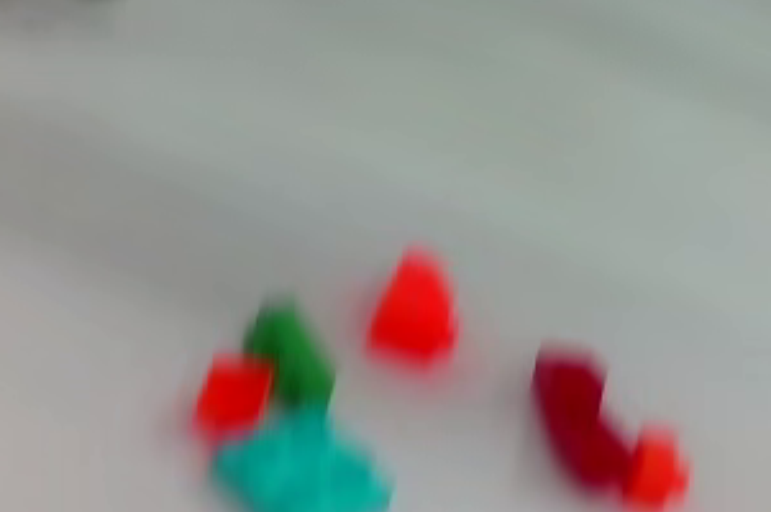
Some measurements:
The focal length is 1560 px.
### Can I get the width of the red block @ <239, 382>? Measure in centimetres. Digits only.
1.6

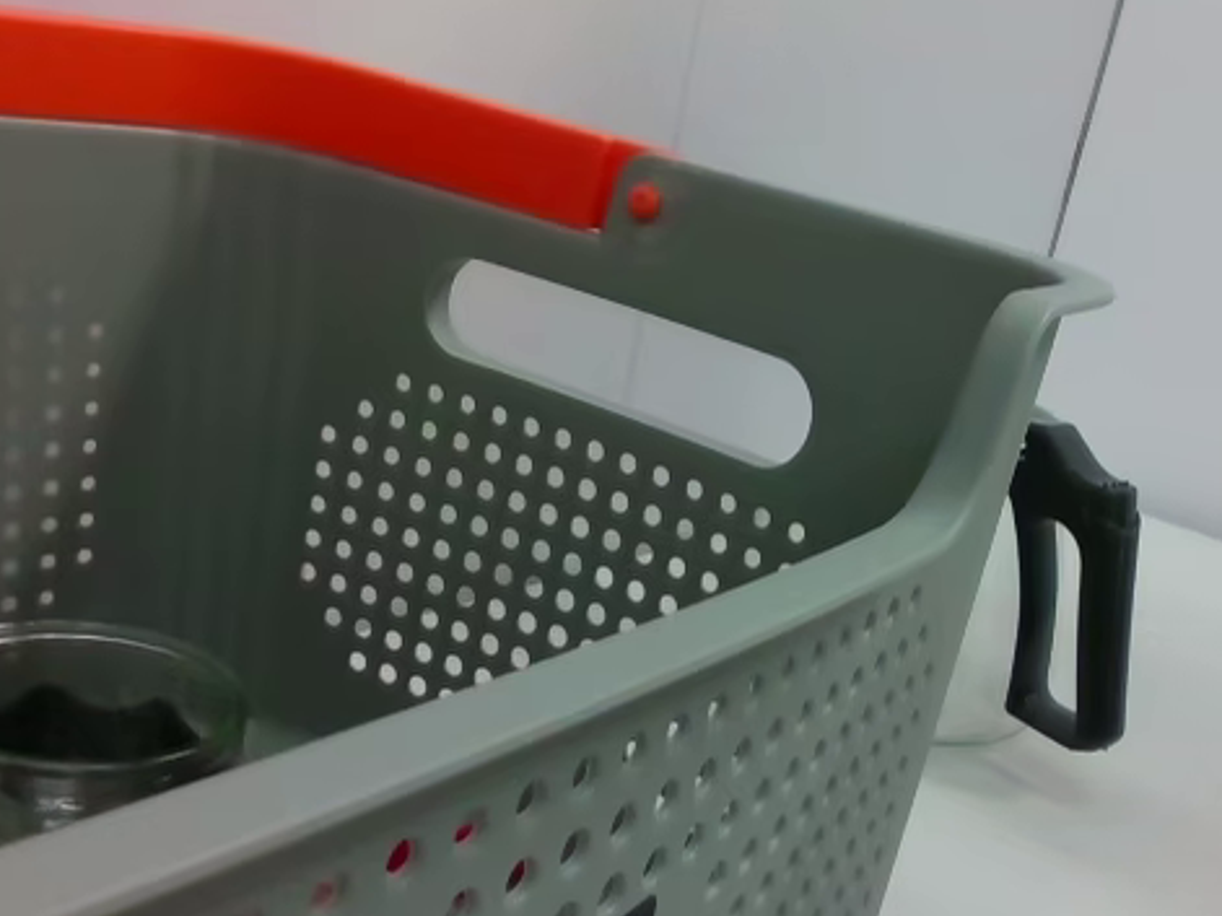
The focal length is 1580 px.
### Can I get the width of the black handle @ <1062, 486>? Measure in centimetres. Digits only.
3.9

